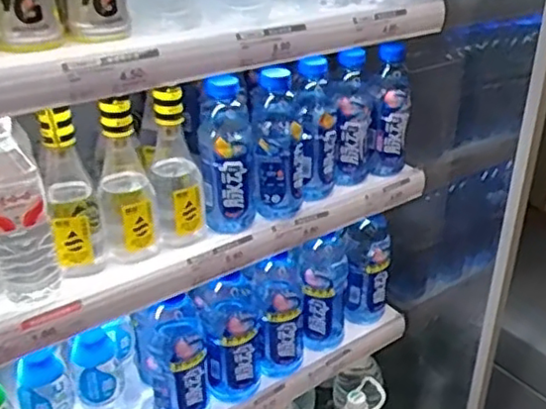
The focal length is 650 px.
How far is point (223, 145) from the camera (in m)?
0.839
